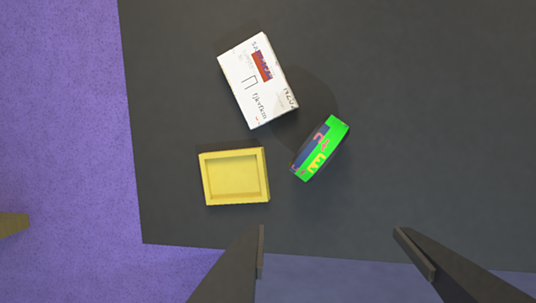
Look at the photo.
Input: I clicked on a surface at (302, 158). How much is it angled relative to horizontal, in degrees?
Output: around 19 deg
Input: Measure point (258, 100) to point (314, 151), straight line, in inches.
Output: around 4.6 inches
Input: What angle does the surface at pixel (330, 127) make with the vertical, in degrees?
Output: around 41 deg
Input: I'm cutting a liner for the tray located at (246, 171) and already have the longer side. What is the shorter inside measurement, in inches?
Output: around 2.4 inches
